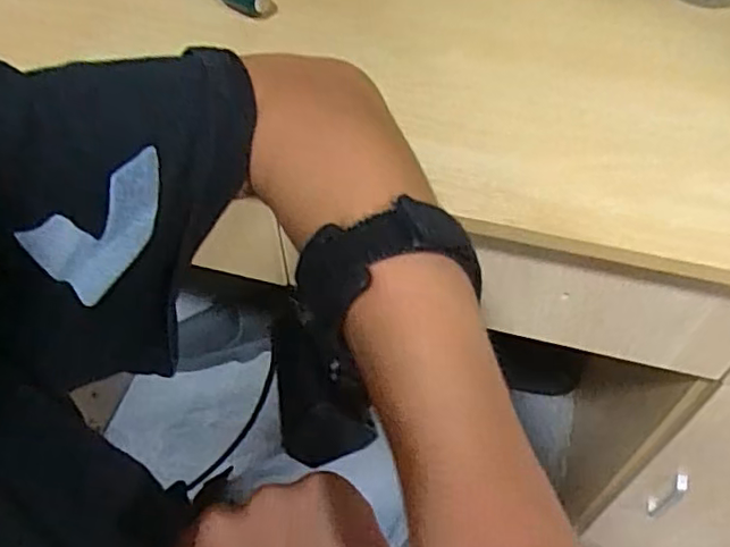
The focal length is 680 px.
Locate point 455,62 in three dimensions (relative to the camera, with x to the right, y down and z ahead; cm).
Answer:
(7.6, -17.5, 56.5)

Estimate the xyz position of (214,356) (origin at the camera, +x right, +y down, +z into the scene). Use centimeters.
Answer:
(-27.0, 15.0, 121.2)

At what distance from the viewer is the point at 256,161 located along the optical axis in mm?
288

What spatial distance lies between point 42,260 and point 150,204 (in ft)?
0.15

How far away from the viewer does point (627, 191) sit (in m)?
0.48

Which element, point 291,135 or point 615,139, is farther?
point 615,139

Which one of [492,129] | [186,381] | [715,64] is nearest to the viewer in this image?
[492,129]

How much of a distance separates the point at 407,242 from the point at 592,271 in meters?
0.31

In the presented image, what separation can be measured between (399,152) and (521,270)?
273 mm

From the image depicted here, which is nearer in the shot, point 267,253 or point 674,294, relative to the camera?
point 674,294

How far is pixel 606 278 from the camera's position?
510mm

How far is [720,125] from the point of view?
1.714 ft

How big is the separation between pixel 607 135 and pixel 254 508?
0.40 m

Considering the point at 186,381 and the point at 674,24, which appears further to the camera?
the point at 186,381

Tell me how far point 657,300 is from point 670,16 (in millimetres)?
271

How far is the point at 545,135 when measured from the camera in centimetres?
51.5

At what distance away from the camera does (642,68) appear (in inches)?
22.16

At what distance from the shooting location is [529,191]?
0.47 metres

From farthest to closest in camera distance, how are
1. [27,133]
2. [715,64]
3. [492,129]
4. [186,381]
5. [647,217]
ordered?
[186,381]
[715,64]
[492,129]
[647,217]
[27,133]

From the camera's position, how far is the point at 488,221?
467mm

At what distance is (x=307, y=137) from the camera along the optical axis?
284mm

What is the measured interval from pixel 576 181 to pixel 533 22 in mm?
204

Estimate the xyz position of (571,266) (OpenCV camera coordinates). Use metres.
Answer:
(0.156, -0.005, 0.507)
